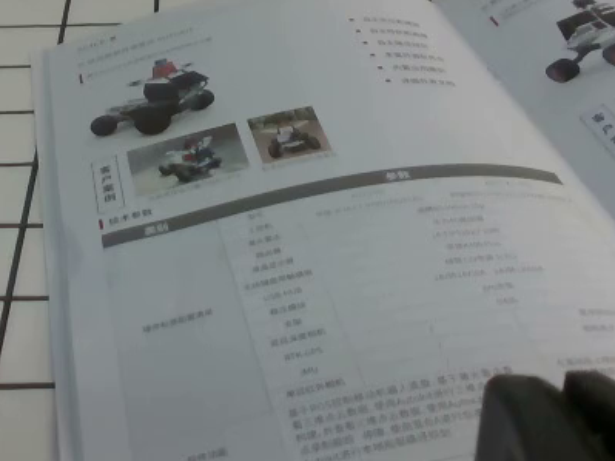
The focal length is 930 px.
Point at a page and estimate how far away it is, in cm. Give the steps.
Pixel: (316, 232)
Endpoints: (51, 305), (609, 222)
Apparent size = √((609 - 51)² + (305 - 222)²) = 564 px
Actual size ≈ 20.8 cm
Depth = focal length · actual size / apparent size = 930 · 20.8 / 564 = 34.3 cm
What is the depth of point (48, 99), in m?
0.444
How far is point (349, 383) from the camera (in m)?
0.302
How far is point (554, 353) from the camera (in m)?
0.298
